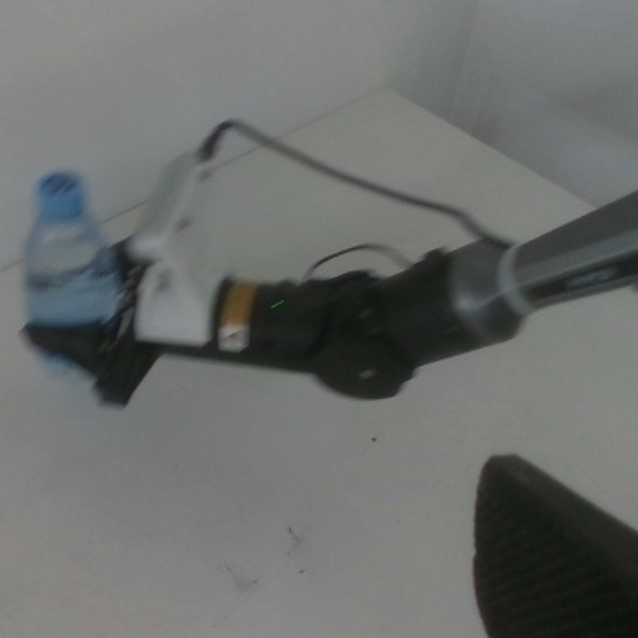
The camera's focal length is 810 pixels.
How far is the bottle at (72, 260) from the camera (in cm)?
55.3
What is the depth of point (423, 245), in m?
0.763
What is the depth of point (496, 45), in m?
0.978
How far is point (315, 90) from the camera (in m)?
0.891
